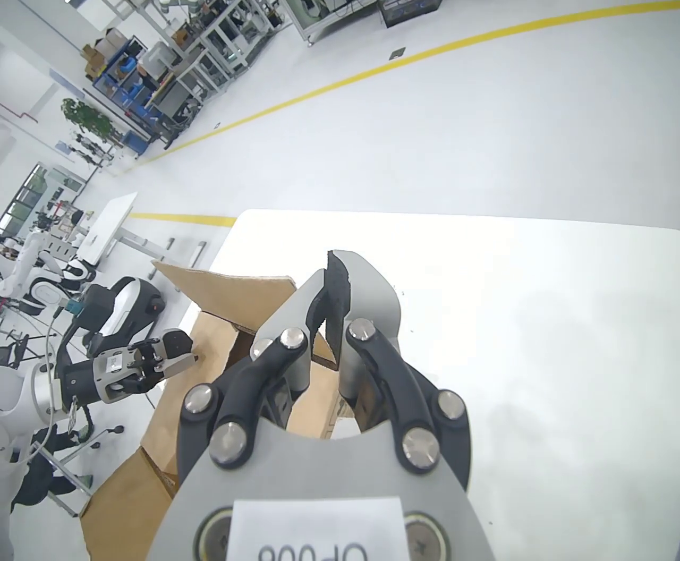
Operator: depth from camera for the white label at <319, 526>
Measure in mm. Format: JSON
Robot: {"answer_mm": 46}
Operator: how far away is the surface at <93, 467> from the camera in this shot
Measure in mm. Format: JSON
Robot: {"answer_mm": 1822}
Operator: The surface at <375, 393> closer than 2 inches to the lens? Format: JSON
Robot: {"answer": false}
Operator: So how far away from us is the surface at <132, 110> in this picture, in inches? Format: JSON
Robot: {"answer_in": 167.0}
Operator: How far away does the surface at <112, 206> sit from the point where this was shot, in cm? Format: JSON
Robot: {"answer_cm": 204.2}
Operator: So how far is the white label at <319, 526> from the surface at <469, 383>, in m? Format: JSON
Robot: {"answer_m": 0.352}
